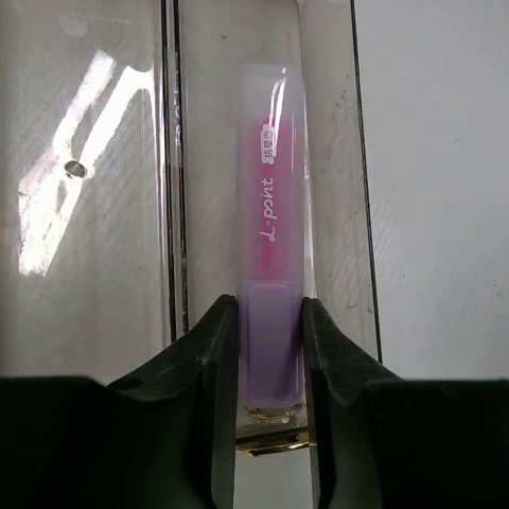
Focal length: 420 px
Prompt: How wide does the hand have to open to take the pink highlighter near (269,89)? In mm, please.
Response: 21

